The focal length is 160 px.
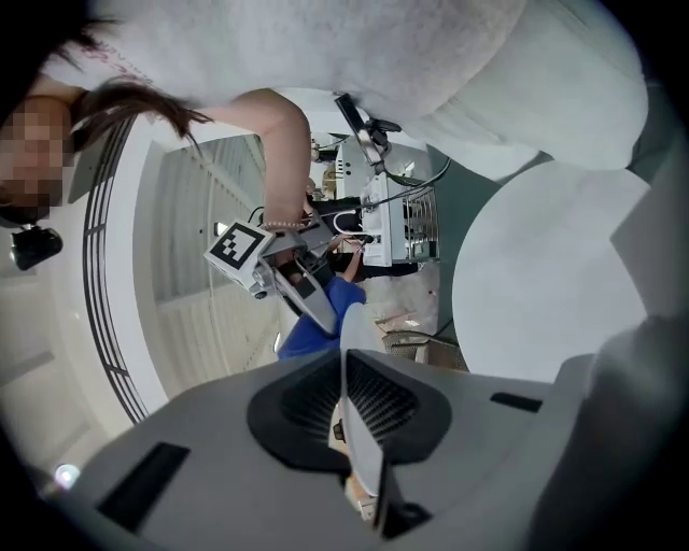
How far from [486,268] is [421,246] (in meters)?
1.224

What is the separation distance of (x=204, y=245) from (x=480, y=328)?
2.982 m

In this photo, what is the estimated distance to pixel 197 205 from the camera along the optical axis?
1755 mm

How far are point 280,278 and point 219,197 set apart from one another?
10.980ft

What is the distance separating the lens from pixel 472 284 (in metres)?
0.327

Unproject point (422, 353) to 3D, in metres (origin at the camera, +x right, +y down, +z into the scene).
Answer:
(0.508, 0.517, 0.915)

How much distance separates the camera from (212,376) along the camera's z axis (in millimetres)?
1778

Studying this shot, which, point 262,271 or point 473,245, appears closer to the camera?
point 262,271

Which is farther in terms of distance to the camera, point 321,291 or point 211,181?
point 211,181

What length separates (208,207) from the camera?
201.8cm

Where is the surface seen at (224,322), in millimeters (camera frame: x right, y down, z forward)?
(-2117, 889, 2465)

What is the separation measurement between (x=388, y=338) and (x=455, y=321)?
0.524 m

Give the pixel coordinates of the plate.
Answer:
(361, 448)

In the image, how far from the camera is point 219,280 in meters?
2.407

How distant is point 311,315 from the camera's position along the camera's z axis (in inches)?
6.74

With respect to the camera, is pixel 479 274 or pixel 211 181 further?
pixel 211 181

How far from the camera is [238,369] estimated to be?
8.621 feet

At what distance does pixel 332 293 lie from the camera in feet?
0.626
